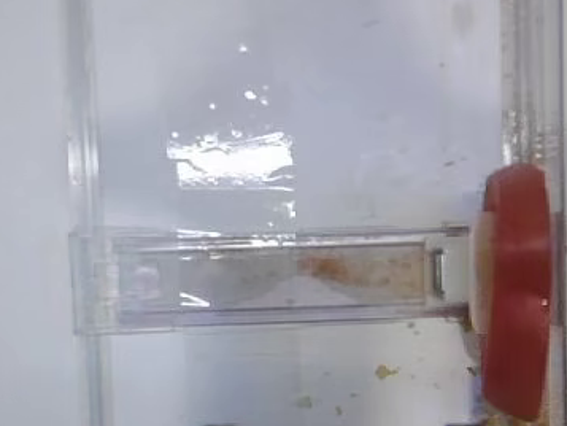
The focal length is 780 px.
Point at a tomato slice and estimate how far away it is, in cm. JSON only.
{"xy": [516, 199], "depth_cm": 23.3}
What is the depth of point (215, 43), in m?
0.294
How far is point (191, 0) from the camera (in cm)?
29.3
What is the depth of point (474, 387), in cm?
30.3
